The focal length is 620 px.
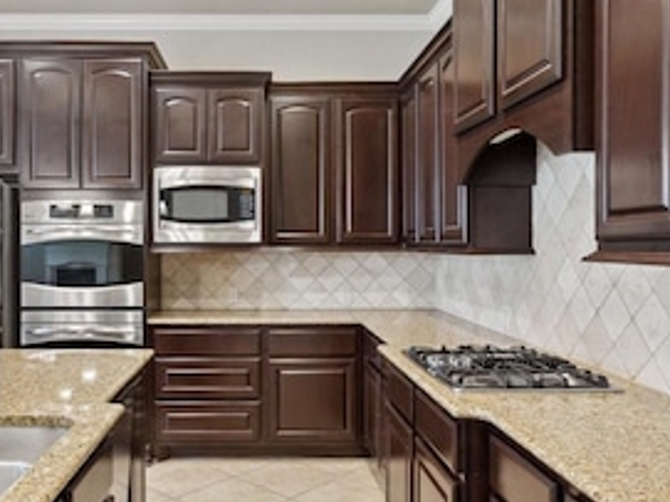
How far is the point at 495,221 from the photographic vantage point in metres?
2.91

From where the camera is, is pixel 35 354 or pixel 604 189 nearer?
pixel 604 189

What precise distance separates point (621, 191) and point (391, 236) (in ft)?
8.28

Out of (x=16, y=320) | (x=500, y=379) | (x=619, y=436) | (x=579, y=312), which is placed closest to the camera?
(x=619, y=436)

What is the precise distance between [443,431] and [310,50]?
10.3 ft

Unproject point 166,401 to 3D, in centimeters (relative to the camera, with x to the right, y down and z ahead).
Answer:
(-104, 91, 365)

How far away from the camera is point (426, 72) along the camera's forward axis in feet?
11.4

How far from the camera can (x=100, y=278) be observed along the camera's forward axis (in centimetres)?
349

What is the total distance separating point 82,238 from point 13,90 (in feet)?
3.18

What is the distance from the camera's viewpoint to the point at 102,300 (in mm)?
3486

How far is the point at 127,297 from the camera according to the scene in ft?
11.6

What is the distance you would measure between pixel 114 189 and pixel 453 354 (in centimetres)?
221

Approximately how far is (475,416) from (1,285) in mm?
2690

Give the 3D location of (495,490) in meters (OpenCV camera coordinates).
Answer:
(0.41, 0.64, 1.75)

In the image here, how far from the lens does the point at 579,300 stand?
2499 mm

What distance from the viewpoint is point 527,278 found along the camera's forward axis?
9.73 feet

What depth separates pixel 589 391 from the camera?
193 centimetres

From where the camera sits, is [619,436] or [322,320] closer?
[619,436]

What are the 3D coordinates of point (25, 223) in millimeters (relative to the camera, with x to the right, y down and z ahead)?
(-1821, -159, 3404)

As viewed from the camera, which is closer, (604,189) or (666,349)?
(604,189)

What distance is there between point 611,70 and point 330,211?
101 inches

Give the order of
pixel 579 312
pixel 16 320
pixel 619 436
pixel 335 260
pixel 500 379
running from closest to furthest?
pixel 619 436 → pixel 500 379 → pixel 579 312 → pixel 16 320 → pixel 335 260

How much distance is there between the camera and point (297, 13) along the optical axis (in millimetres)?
4242
